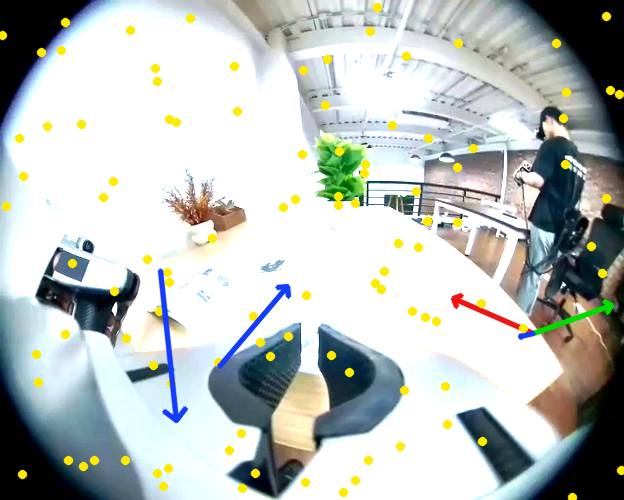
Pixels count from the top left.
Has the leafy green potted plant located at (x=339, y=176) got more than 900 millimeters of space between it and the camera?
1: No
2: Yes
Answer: 1: No
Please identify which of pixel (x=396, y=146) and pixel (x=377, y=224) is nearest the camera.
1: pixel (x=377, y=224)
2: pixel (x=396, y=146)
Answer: 1: pixel (x=377, y=224)
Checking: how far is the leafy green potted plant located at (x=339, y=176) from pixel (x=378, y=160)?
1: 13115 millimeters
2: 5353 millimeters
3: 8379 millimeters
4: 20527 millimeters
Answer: 2: 5353 millimeters
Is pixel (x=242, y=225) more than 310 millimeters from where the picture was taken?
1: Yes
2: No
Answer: 1: Yes
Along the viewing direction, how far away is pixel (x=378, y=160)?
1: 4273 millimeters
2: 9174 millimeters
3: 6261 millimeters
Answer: 1: 4273 millimeters
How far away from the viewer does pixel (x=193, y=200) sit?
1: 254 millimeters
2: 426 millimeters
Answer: 2: 426 millimeters
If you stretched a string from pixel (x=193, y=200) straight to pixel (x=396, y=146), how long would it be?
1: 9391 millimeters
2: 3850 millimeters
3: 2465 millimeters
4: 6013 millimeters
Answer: 4: 6013 millimeters
